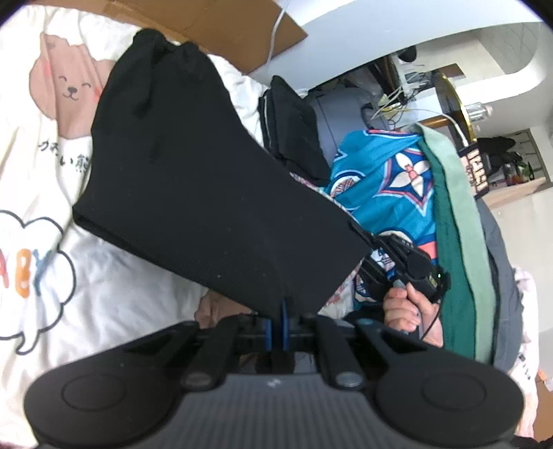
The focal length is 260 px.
### Estimate, in the real 3D scene, the distance from the spot at pixel [414, 86] to the spot at pixel [326, 192]. Reply in plain English.
Estimated: 71.9 cm.

### Is the spot at pixel [414, 86] at a shallower depth than the spot at pixel [462, 188]?
Nope.

### The spot at pixel [370, 204]: more than 200 cm from the lens or not?
Nope.

### what is distance of the spot at pixel [358, 115] to the camera
Reply in plain English.
It's about 85.5 cm away.

